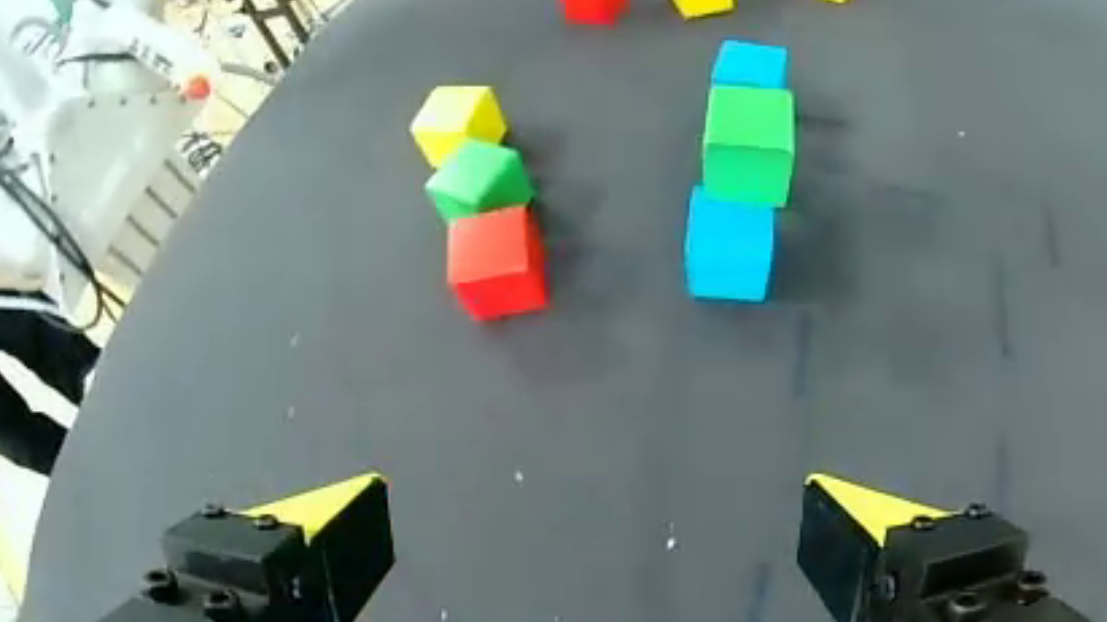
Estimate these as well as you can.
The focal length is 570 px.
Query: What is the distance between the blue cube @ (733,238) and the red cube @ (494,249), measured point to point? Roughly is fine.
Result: 0.09 m
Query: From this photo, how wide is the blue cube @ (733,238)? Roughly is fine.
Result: 0.03 m
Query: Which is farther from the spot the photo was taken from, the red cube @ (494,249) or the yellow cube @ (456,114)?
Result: The yellow cube
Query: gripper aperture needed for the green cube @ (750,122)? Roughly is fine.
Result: 0.03 m
